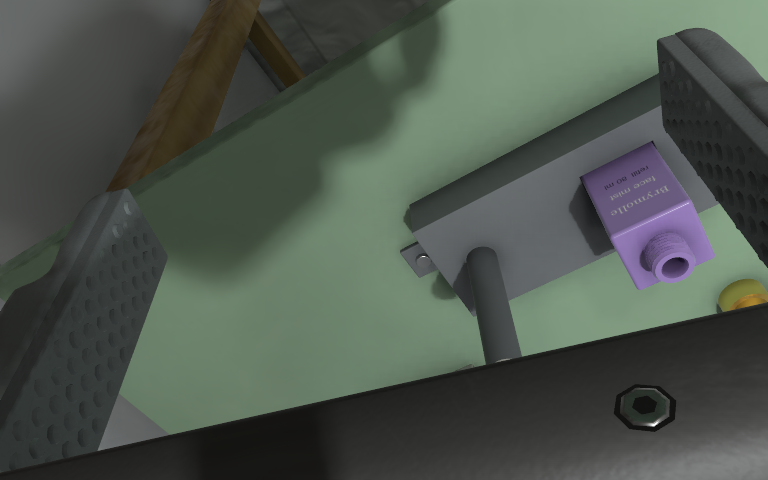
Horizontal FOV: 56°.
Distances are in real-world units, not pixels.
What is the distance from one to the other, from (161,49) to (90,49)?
156 millimetres

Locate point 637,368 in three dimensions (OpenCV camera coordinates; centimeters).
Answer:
(2.2, 1.1, 6.1)

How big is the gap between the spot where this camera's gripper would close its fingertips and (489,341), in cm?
21.8

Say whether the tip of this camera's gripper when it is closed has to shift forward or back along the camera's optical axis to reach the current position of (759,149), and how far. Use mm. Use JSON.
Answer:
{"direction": "back", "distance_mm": 50}

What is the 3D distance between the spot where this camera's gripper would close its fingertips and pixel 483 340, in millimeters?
223

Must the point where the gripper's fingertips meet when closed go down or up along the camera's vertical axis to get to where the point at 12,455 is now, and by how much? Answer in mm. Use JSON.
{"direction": "down", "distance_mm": 48}

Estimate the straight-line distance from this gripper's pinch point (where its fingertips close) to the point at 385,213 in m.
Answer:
0.282

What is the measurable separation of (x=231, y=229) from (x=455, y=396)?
1.268ft

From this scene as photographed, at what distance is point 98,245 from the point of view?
137 millimetres

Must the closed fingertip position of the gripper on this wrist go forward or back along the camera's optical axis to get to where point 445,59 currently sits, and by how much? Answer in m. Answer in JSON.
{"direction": "forward", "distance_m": 0.226}

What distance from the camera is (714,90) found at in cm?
11.7

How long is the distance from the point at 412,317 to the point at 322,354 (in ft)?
0.230

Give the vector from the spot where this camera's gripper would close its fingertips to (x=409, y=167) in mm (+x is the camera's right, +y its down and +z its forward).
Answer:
(13, -24, 263)

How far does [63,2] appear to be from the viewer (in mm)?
769

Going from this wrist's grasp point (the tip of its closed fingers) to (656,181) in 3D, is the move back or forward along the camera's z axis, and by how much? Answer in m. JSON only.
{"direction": "forward", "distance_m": 0.200}

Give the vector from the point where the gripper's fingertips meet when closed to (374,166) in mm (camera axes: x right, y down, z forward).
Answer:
(-7, -25, 263)

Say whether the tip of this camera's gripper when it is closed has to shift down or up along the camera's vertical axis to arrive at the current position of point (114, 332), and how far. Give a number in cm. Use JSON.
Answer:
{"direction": "down", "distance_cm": 3.5}

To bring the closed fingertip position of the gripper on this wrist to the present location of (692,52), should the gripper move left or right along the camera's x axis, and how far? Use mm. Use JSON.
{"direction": "right", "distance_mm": 54}

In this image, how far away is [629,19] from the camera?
0.367m

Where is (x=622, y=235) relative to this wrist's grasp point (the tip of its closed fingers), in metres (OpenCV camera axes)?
(0.111, 0.015, 0.189)
